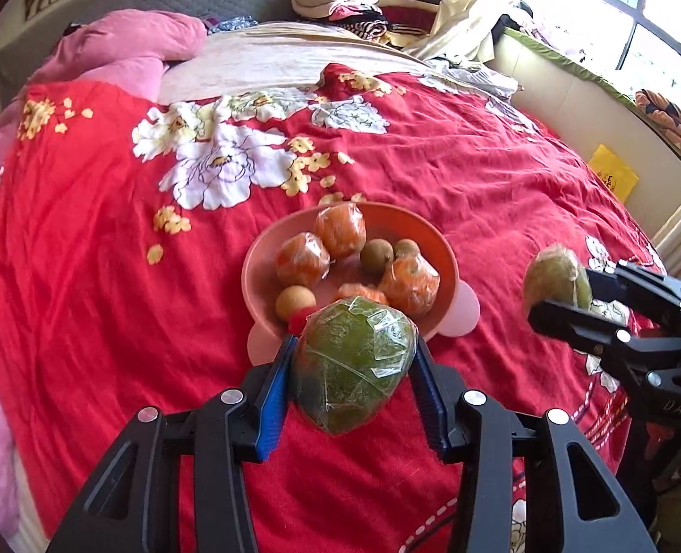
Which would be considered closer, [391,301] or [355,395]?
[355,395]

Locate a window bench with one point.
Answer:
(587, 89)

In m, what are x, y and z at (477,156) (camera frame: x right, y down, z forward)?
(0.169, -0.150, 0.312)

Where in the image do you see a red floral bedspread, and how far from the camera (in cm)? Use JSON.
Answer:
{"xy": [446, 169], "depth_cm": 29.9}

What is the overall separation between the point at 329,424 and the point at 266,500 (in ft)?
0.329

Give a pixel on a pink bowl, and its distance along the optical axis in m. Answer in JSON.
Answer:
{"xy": [257, 274], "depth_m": 0.203}

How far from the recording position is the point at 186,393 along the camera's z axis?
0.510 feet

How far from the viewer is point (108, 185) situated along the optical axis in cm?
24.6

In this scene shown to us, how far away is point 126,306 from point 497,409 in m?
0.236

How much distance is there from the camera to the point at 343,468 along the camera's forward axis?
0.483 feet

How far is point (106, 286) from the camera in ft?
0.607

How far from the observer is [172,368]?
0.161 meters

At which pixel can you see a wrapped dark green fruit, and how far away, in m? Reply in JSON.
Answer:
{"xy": [355, 362], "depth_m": 0.089}

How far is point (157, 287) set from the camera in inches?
7.44

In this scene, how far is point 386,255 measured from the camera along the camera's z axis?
0.703ft

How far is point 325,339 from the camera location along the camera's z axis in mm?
94

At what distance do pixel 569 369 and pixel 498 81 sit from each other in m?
1.533

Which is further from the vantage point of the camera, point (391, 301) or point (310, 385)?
point (391, 301)

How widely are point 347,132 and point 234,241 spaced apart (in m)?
0.189

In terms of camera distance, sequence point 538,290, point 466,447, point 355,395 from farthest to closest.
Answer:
point 538,290 → point 355,395 → point 466,447

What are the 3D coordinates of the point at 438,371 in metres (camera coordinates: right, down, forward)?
(0.033, 0.032, 0.091)

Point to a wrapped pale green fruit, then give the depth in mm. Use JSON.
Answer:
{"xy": [557, 276], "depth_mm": 112}
